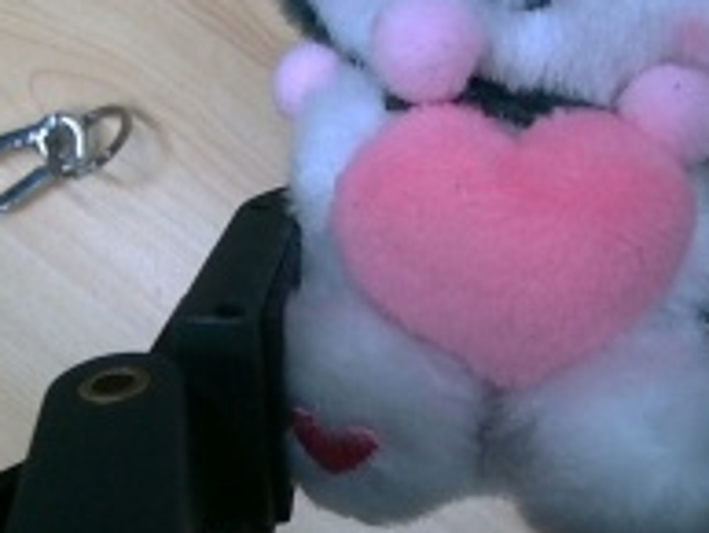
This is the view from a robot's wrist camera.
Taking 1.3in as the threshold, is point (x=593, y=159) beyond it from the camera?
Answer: Yes.
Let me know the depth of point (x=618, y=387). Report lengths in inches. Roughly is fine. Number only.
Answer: 3
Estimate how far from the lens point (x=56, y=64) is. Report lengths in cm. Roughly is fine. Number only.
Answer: 27
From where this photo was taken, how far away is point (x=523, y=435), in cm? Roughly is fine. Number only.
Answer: 8
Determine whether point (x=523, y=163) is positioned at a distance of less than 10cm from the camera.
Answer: Yes.
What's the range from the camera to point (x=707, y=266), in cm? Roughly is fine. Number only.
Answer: 8
